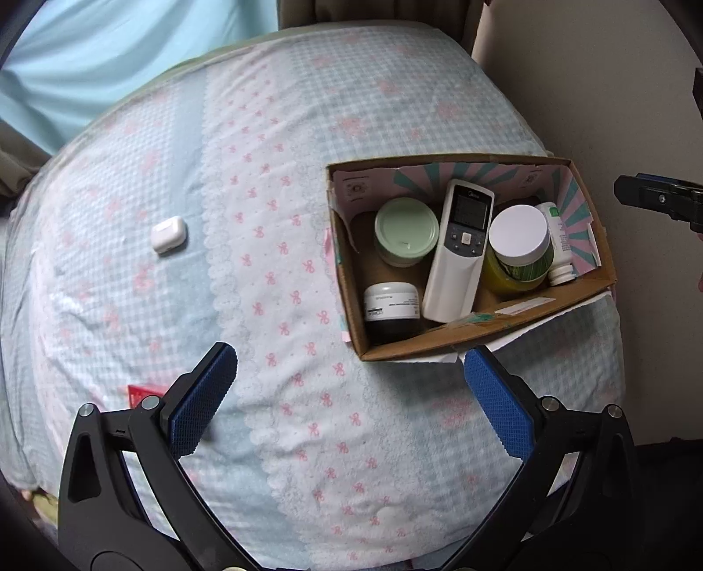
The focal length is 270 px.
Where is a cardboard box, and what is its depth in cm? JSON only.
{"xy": [357, 191], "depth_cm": 27.8}
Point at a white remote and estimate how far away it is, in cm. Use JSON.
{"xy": [450, 292], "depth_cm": 27.4}
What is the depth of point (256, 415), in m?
0.268
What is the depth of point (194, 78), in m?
0.406
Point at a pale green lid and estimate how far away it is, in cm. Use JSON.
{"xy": [406, 225], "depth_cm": 28.0}
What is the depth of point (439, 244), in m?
0.276
